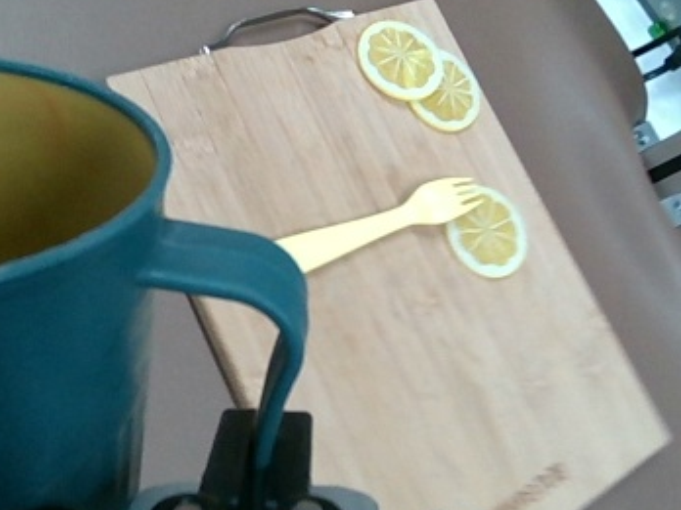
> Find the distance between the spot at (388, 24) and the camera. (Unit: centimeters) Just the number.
48.8
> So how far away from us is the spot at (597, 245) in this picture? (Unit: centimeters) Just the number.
51.5
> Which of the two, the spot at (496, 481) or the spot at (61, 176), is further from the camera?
spot at (496, 481)
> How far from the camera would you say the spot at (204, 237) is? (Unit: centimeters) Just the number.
11.8
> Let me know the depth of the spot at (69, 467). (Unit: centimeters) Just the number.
11.4
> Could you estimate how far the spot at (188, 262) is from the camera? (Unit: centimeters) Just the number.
11.3
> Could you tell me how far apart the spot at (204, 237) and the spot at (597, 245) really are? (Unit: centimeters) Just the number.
44.2
